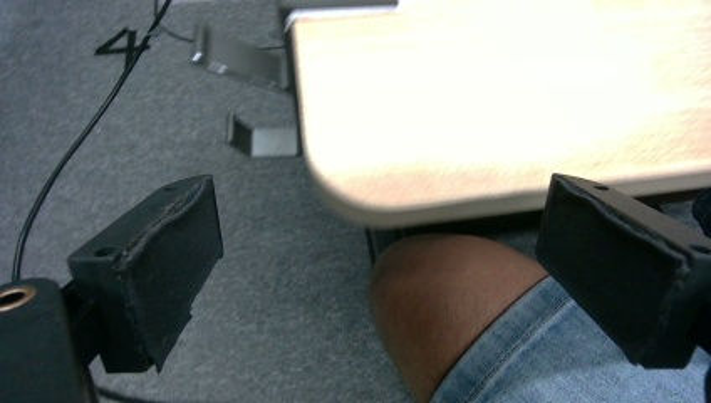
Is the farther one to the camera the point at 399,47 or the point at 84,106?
the point at 84,106

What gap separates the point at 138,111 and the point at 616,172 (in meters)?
1.02

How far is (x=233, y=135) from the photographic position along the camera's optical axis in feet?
0.72

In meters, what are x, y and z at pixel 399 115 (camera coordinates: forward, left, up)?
(0.118, -0.014, 0.028)

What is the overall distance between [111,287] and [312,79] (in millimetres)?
88

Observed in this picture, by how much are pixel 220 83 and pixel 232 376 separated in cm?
68.9

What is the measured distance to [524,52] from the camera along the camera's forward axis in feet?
0.42

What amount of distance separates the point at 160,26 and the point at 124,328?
3.892ft

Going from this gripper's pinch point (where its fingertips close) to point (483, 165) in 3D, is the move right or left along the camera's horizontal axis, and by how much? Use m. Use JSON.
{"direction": "right", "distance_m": 0.035}

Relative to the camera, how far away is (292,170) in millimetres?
835

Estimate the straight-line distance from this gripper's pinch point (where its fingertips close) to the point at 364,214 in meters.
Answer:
0.009

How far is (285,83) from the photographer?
0.561 ft

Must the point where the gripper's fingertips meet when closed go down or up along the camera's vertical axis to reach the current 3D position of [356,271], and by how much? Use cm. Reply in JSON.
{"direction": "down", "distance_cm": 14.7}

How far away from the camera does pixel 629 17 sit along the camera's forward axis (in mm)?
138

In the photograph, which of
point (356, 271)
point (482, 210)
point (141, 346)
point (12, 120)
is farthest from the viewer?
point (12, 120)

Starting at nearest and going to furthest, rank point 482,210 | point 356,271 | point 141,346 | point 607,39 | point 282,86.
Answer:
point 141,346 → point 482,210 → point 607,39 → point 282,86 → point 356,271

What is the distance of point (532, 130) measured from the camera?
11.7 cm

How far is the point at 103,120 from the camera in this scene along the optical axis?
883 mm

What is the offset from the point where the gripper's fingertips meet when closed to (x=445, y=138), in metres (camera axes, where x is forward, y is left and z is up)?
(0.007, -0.024, 0.015)

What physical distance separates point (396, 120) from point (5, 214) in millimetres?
1034

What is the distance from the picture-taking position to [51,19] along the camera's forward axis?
3.305ft

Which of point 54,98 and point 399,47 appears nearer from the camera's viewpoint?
point 399,47

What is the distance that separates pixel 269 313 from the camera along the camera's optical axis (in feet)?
2.35

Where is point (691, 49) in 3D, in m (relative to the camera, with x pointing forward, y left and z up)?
(0.132, -0.122, 0.055)

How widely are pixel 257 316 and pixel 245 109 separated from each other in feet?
1.63

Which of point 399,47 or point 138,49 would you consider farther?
point 138,49

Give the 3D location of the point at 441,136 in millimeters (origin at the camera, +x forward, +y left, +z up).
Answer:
(115, -27, 21)
